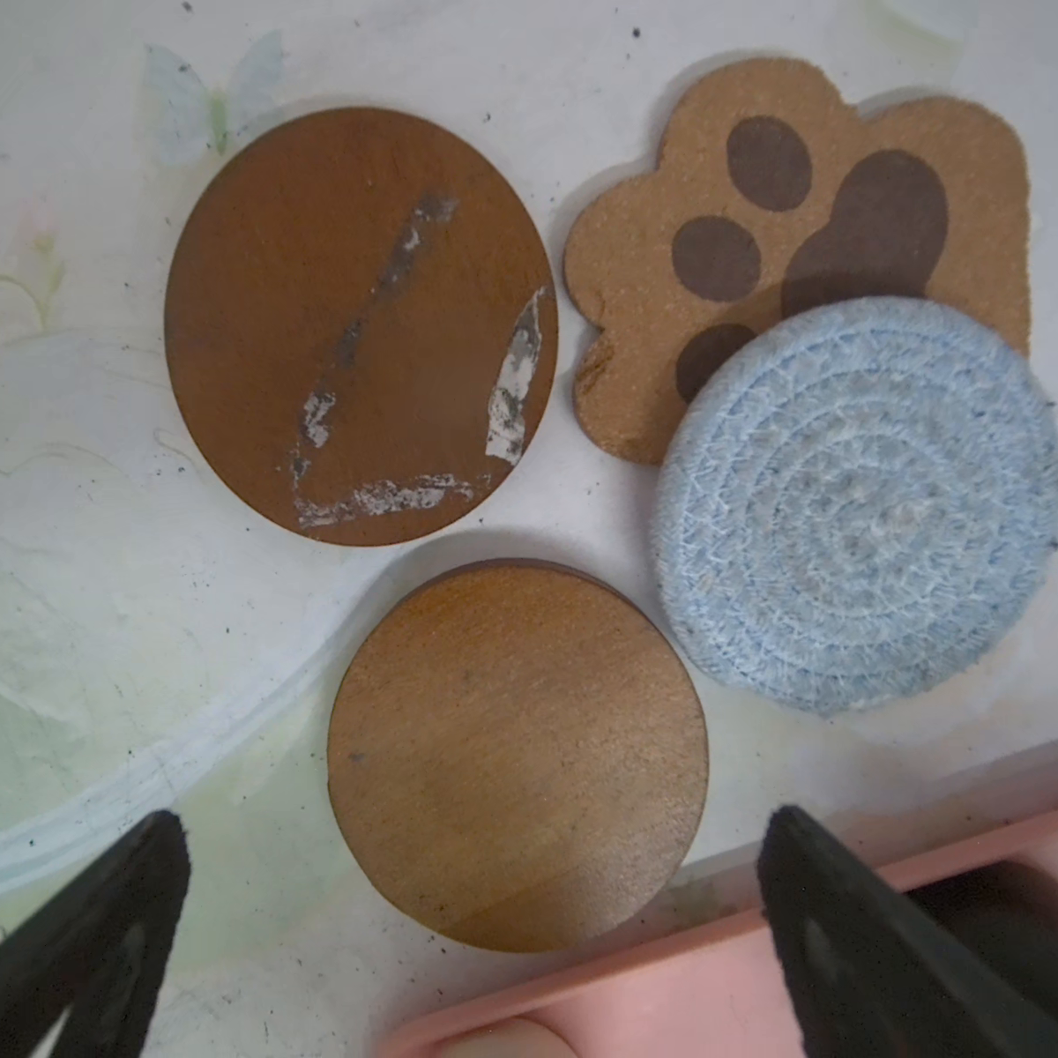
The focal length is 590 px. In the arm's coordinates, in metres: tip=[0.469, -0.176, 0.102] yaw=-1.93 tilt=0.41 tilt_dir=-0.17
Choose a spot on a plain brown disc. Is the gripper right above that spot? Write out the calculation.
Plain brown disc: at (518, 747)
Where the gripper would land: (493, 683)
Gap right in the picture: about 0.008 m
Gap up in the picture: about -0.018 m
Picture right, in the arm's axes = (cos(yaw), sin(yaw)) = (cos(-1.93), sin(-1.93)) = (-0.352, -0.936)
Picture up, in the arm's axes = (-sin(yaw), cos(yaw)) = (0.936, -0.352)
Move = gap right * picture right + gap up * picture up = 0.008 * (-0.352, -0.936) + (-0.018) * (0.936, -0.352) = (-0.020, -0.001) m
New position = tip + move = (0.469, -0.176) + (-0.020, -0.001) = (0.449, -0.177) m
Length of the move = sqrt((-0.020)^2 + (-0.001)^2) = 0.02002 m
Lined up (within 0.02 m)? 0.02002 >= 0.02, so no
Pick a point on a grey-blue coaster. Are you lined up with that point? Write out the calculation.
Grey-blue coaster: at (860, 490)
Where the gripper would land: (493, 683)
Gap right in the picture: about 0.096 m
Gap up in the picture: about 0.051 m
Picture right, in the arm's axes = (cos(yaw), sin(yaw)) = (cos(-1.93), sin(-1.93)) = (-0.352, -0.936)
Picture up, in the arm's axes = (-sin(yaw), cos(yaw)) = (0.936, -0.352)
Move = gap right * picture right + gap up * picture up = 0.096 * (-0.352, -0.936) + 0.051 * (0.936, -0.352) = (0.014, -0.108) m
New position = tip + move = (0.469, -0.176) + (0.014, -0.108) = (0.483, -0.284) m
Length of the move = sqrt(0.014^2 + (-0.108)^2) = 0.109 m
Lined up (within 0.02 m)? 0.109 >= 0.02, so no
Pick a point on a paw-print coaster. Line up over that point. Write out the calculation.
Paw-print coaster: at (794, 207)
Where the gripper would land: (493, 683)
Gap right in the picture: about 0.081 m
Gap up in the picture: about 0.121 m
Picture right, in the arm's axes = (cos(yaw), sin(yaw)) = (cos(-1.93), sin(-1.93)) = (-0.352, -0.936)
Picture up, in the arm's axes = (-sin(yaw), cos(yaw)) = (0.936, -0.352)
Move = gap right * picture right + gap up * picture up = 0.081 * (-0.352, -0.936) + 0.121 * (0.936, -0.352) = (0.085, -0.118) m
New position = tip + move = (0.469, -0.176) + (0.085, -0.118) = (0.554, -0.294) m
Length of the move = sqrt(0.085^2 + (-0.118)^2) = 0.145 m
Lined up already (within 0.02 m)? 0.145 >= 0.02, so no
